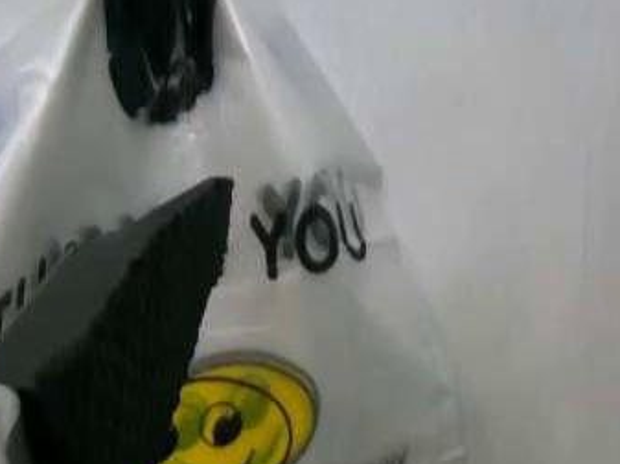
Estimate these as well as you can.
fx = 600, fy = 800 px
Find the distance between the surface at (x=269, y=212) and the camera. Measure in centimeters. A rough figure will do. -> 34cm.
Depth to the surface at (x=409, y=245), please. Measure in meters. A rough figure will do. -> 0.44m.
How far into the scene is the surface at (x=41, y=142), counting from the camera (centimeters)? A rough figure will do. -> 29cm.
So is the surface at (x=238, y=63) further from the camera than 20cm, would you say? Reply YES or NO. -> YES.
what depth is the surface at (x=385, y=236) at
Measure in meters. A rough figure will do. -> 0.41m.
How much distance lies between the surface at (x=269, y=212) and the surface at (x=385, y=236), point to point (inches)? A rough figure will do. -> 4in.
